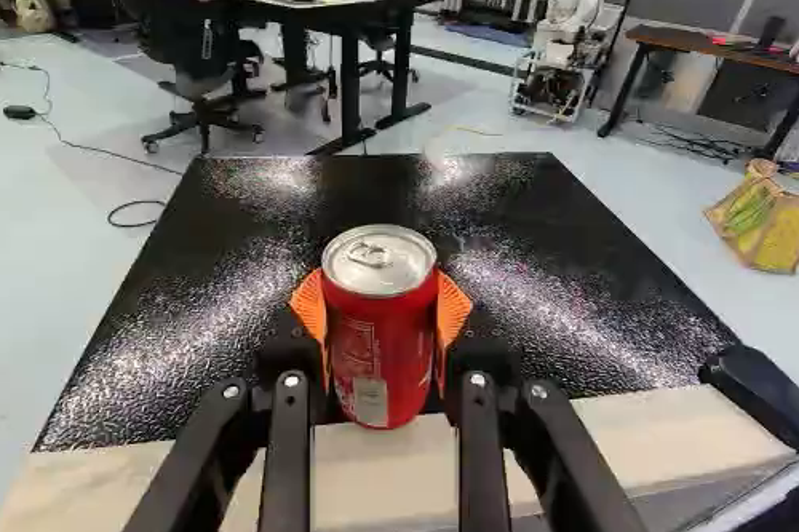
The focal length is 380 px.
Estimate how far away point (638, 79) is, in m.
2.779
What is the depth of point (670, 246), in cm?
169.6
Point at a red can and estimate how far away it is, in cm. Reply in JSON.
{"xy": [382, 333], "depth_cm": 17.0}
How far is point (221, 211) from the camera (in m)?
0.393
